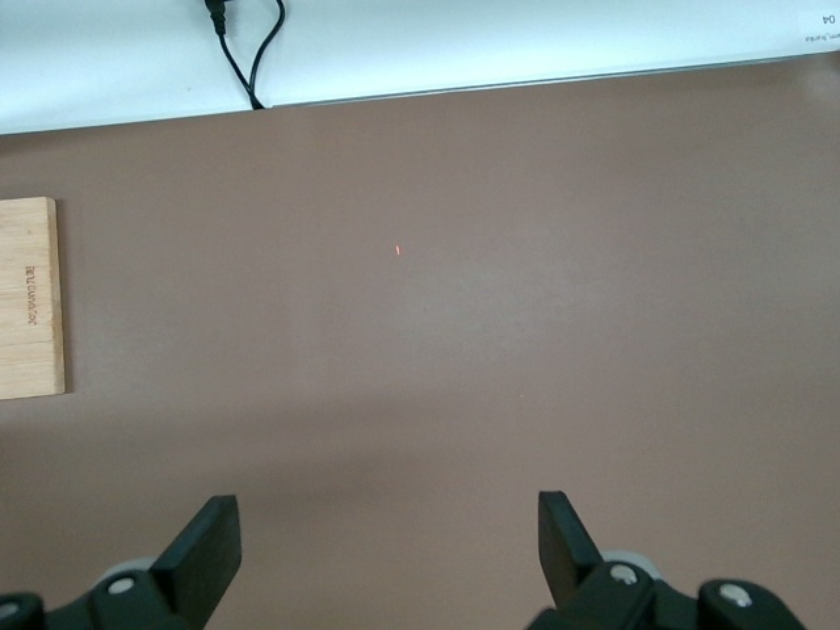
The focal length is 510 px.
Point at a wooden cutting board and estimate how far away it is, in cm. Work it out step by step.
Location: (30, 294)
Opposite edges: (32, 198), (32, 395)
Span in the image = 395 - 198 = 197 px
Real span ≈ 23.4 cm
Distance = focal length · real span / span in the image = 510 · 23.4 / 197 = 60.6 cm
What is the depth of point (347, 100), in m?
0.634
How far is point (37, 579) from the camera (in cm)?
59.6
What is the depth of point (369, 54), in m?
0.636
